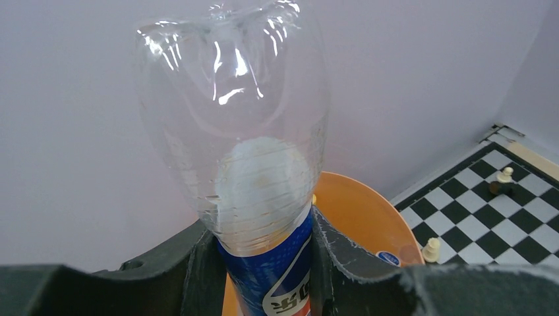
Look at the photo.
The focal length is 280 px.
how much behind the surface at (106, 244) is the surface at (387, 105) 8.9 centimeters
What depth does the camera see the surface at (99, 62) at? 20.3 centimeters
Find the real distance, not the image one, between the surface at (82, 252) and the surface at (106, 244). 2.3 centimeters
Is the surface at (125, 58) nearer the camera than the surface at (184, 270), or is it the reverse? The surface at (184, 270)
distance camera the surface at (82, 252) 30.1 centimeters
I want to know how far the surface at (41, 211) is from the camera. 25.0 centimeters
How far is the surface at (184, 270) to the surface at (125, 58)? 19.8 centimeters
